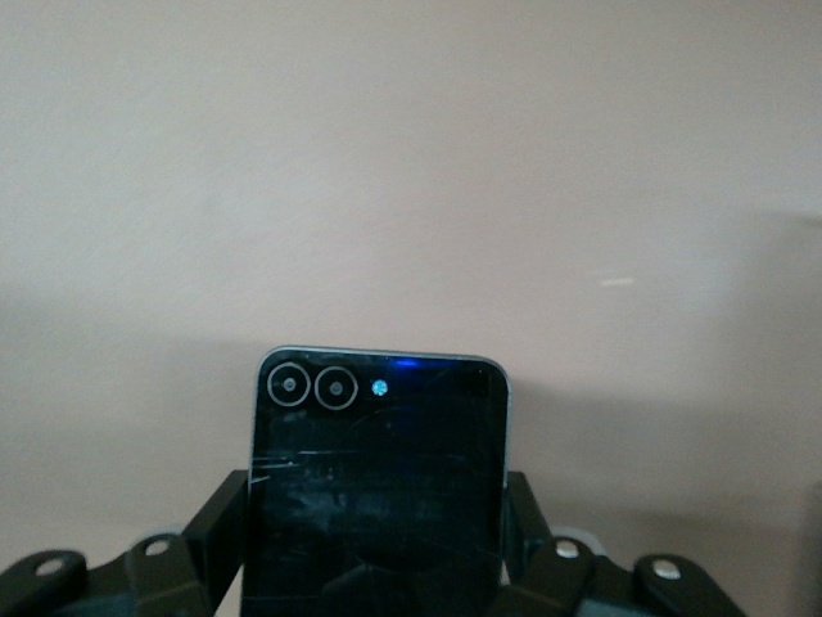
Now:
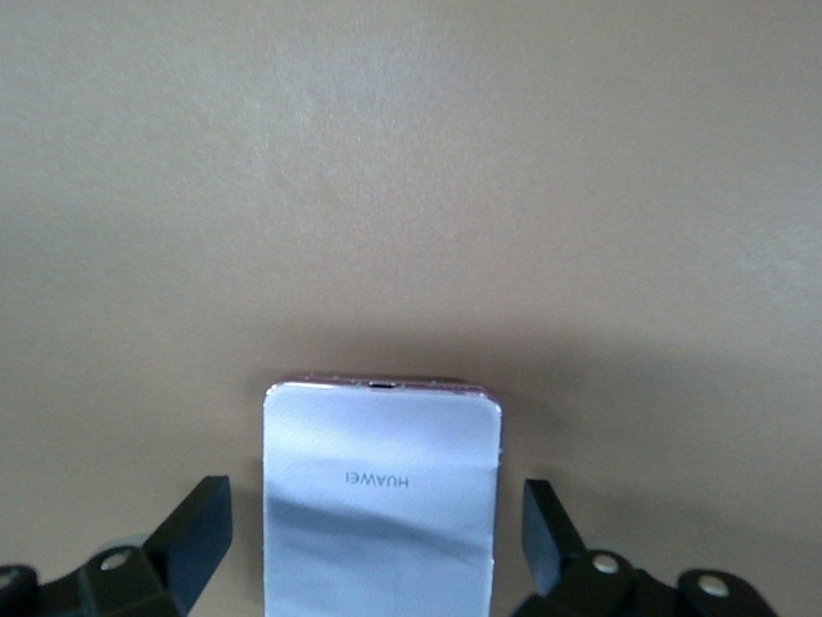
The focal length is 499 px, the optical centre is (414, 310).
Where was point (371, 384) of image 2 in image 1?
moved
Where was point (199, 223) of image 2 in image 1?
[52, 367]
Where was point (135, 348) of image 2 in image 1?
[1, 467]
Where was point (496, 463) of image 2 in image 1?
moved
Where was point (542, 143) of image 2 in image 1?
[302, 297]
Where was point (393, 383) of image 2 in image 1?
moved
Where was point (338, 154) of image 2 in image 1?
[155, 313]
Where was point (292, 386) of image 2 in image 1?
moved
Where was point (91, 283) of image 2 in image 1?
out of view
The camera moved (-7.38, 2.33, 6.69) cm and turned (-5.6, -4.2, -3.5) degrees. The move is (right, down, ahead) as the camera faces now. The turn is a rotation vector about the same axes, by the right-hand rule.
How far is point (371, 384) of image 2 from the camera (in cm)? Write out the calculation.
Match in image 1: it moved, so can't triangulate
Depth by eye ~ 15.4 cm
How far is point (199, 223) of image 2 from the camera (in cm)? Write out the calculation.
Match in image 1: (52, 367)
Lens distortion: small
With the camera's turn undone = (52, 367) rotated by (5.6, 4.2, 3.5) degrees = (105, 297)
Parallax in x = 105 - 199 = -94 px
Pixels from centre = 105 - 414 = -309 px
Depth = (focal length * move right - pixels from centre * move ahead) / parallax = (499 * (-7.38) - (-309) * 6.69) / (-94) = (-3682.62 - (-2067.21)) / (-94) = -1615.41 / (-94) = 17.2 cm
